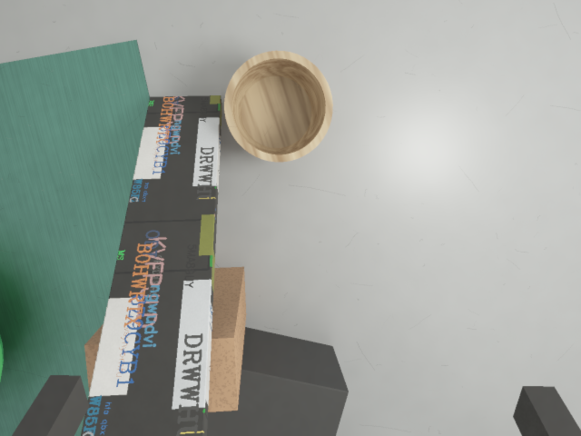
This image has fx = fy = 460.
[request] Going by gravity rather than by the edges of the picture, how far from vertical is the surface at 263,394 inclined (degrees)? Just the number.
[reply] 90
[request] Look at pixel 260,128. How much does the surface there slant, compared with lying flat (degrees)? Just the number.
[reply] 0
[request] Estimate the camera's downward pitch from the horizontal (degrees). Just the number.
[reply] 80
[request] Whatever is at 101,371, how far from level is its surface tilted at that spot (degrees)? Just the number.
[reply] 48
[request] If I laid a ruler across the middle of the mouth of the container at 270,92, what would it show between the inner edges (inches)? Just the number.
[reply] 2.3
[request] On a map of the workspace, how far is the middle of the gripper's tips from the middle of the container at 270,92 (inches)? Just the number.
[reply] 3.1
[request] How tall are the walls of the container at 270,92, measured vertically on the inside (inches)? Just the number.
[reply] 1.9
